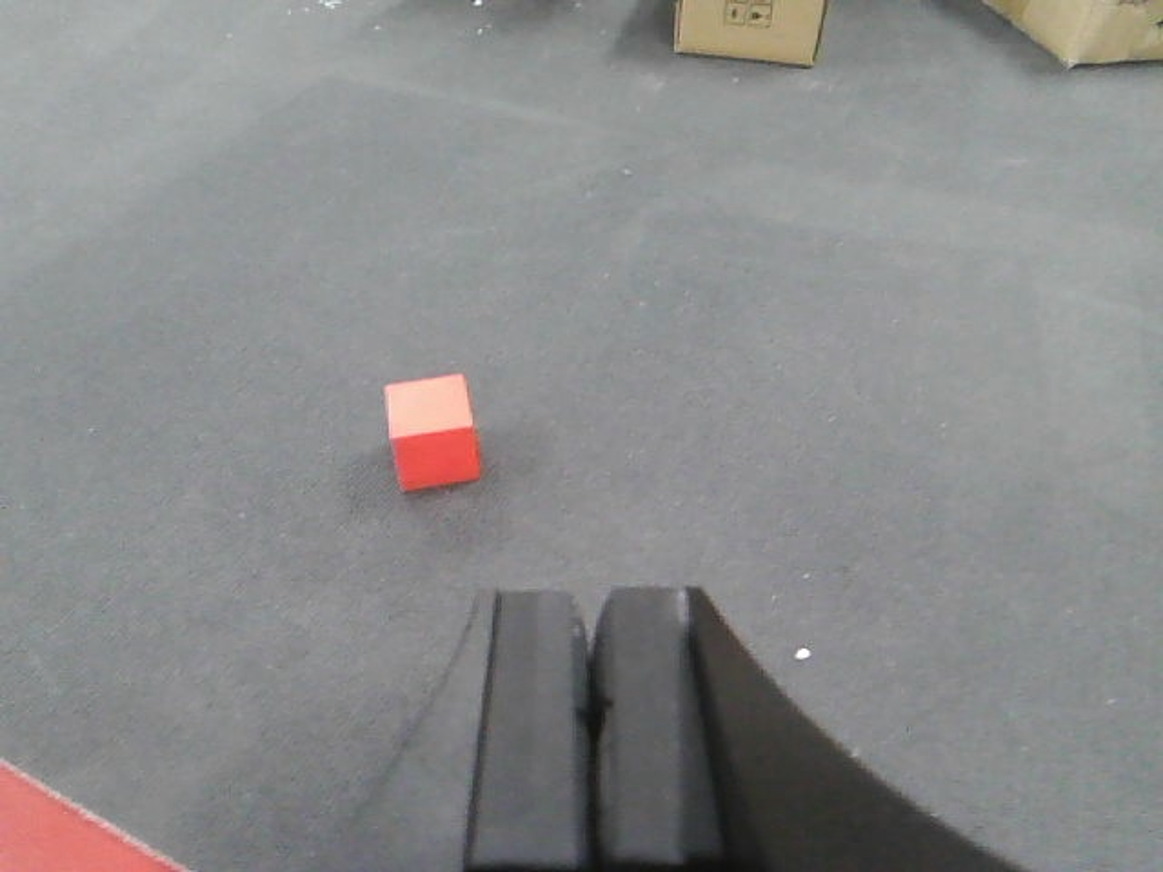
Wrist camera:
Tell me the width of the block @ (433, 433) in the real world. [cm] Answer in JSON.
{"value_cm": 3.6}
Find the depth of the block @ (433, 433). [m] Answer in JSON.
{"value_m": 0.379}
